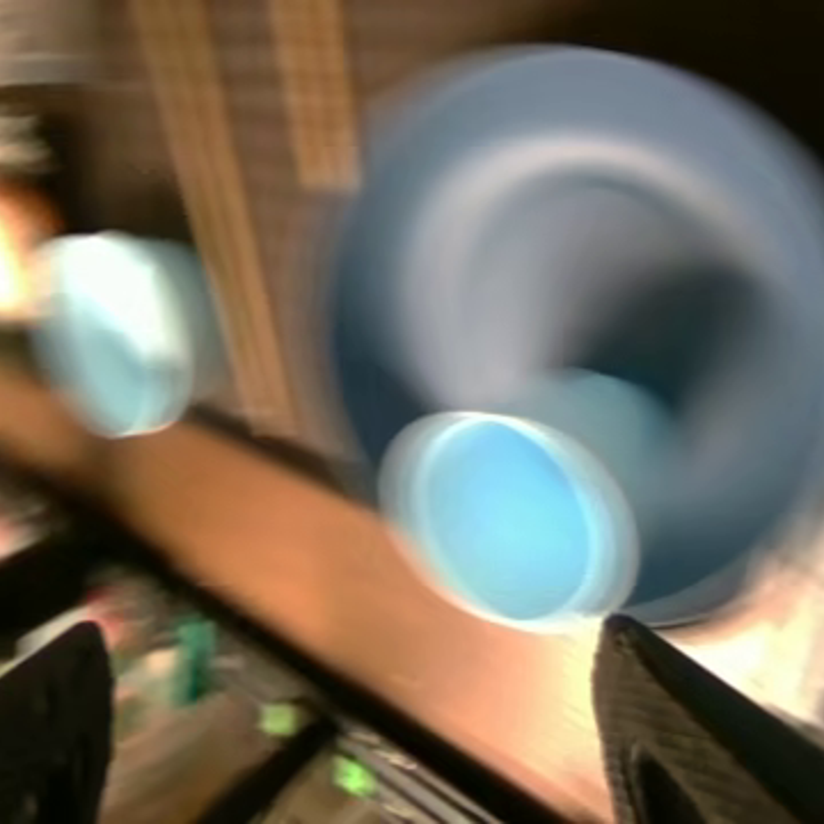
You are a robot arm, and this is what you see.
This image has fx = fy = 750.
Q1. On which side, left or right, of the fingers is the small light blue cup near (518,484)?
A1. right

Q2. Project the fingertip-to-small light blue cup near (518,484) vector onto the approach axis: how long is it (m)? Digits only.
A2. 0.155

